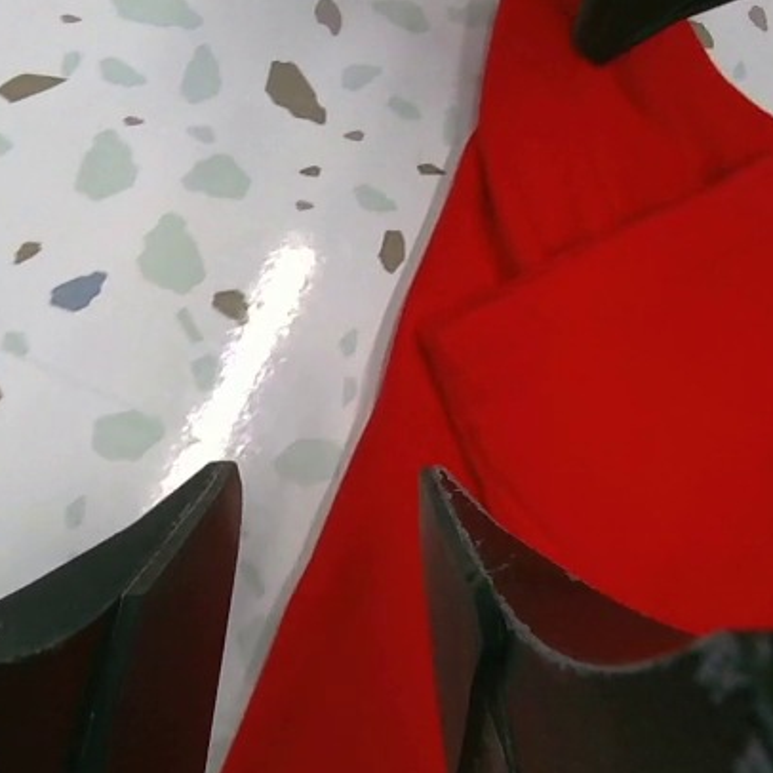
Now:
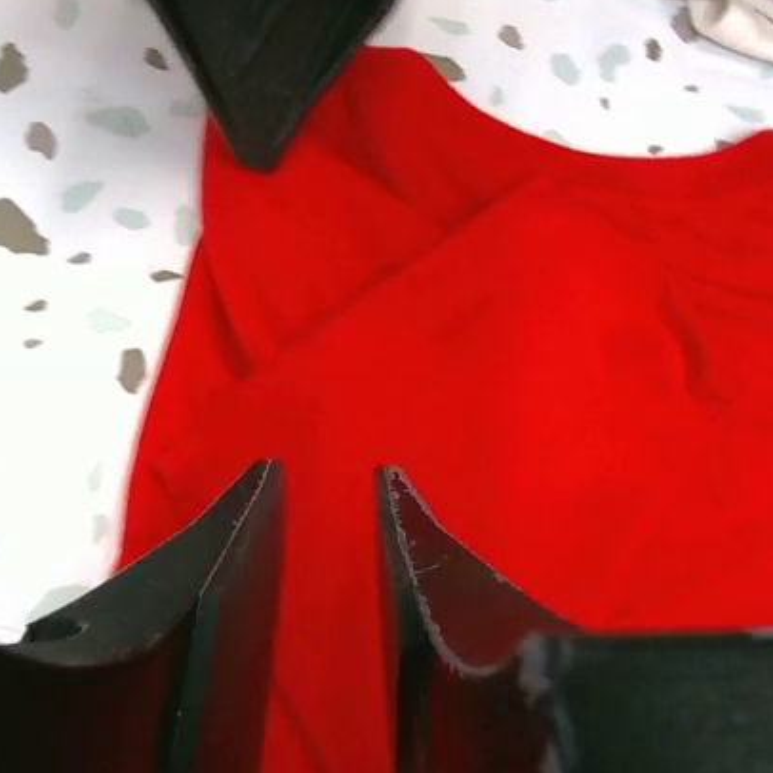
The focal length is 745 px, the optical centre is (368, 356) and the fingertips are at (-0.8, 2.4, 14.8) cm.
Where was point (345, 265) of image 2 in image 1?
[608, 195]
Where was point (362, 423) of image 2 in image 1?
[605, 345]
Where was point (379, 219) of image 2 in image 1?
[645, 159]
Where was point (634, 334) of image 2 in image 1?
out of view
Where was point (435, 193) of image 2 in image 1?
[684, 148]
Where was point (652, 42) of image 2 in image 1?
out of view
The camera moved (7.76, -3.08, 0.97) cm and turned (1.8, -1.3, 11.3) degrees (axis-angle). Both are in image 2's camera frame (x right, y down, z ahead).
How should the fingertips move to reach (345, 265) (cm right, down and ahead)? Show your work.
In image 1: (608, 195)
Lens distortion: small
With the camera's turn undone = (608, 195) rotated by (-1.8, 1.3, -11.3) degrees = (591, 173)
Parallax in x = 591 - 345 = 246 px
Pixels from centre = 591 - 368 = 223 px
Depth = (focal length * move right - pixels from centre * move ahead) / parallax = (745 * 7.76 - 223 * 0.97) / 246 = (5781.2 - 216.31) / 246 = 5564.89 / 246 = 22.6 cm
Right of the camera = (x - centre x) * depth / focal length = (345 - 368) * 22.6 / 745 = -0.7 cm
Down from the camera = (y - centre y) * depth / focal length = (265 - 356) * 22.6 / 745 = -2.8 cm
Offset = (right, down, depth) - fingertips = (-0.7, -2.8, 22.6) - (-0.8, 2.4, 14.8) = (0.1, -5.2, 7.8) cm
Between the fingers? no
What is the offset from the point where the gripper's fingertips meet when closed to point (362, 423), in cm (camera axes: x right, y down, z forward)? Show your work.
In image 1: (605, 345)
Lens distortion: small
With the camera's turn undone = (605, 345) rotated by (-1.8, 1.3, -11.3) degrees = (619, 320)
Parallax in x = 619 - 362 = 257 px
Pixels from centre = 619 - 368 = 251 px
Depth = (focal length * move right - pixels from centre * move ahead) / parallax = (745 * 7.76 - 251 * 0.97) / 257 = (5781.2 - 243.47) / 257 = 5537.73 / 257 = 21.5 cm
Right of the camera = (x - centre x) * depth / focal length = (362 - 368) * 21.5 / 745 = -0.2 cm
Down from the camera = (y - centre y) * depth / focal length = (423 - 356) * 21.5 / 745 = 1.9 cm
Offset = (right, down, depth) - fingertips = (-0.2, 1.9, 21.5) - (-0.8, 2.4, 14.8) = (0.6, -0.5, 6.7) cm
Between the fingers? no
